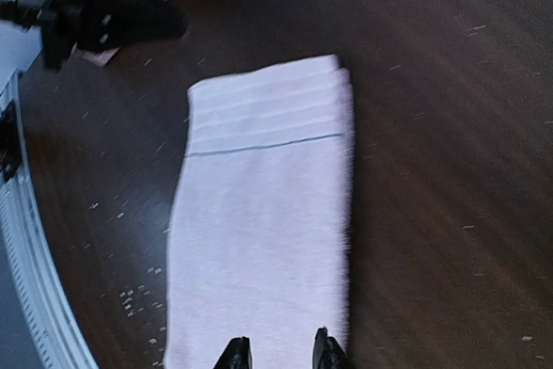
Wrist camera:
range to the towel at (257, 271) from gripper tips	17.0 centimeters
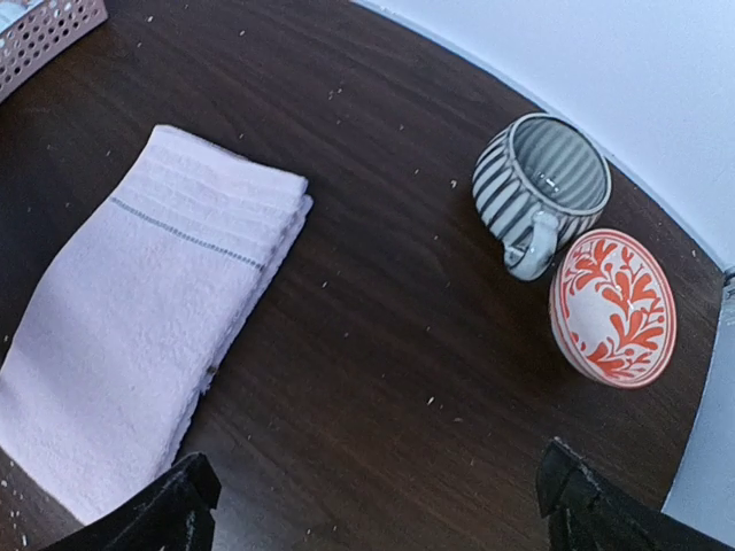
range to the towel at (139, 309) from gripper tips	22.3 centimeters
